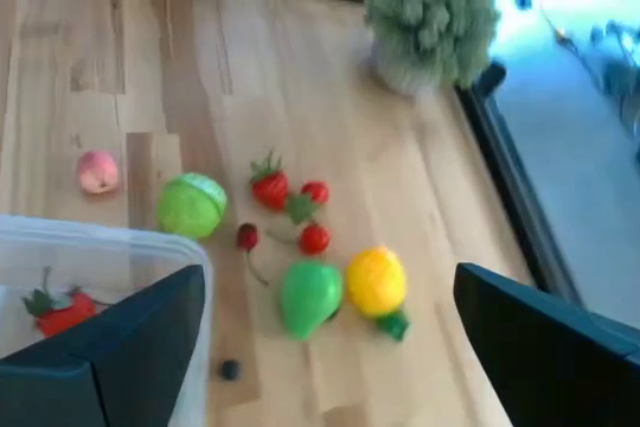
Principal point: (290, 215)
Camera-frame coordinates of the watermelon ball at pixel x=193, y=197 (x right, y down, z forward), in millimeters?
(-77, -14, 292)
